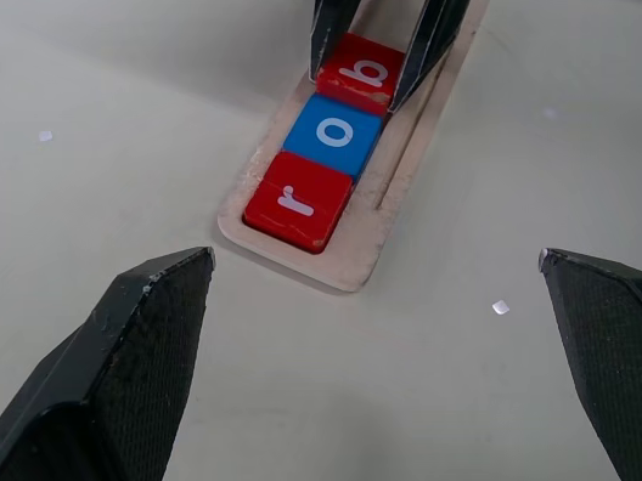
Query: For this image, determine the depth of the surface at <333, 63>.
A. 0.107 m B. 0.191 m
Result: B
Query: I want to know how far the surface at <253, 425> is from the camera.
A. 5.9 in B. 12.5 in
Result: A
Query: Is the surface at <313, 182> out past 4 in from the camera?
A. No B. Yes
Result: B
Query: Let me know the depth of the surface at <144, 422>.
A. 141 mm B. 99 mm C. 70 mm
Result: C
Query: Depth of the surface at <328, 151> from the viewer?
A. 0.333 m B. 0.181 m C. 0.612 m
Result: B
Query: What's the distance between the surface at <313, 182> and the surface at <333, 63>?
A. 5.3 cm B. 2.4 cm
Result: A
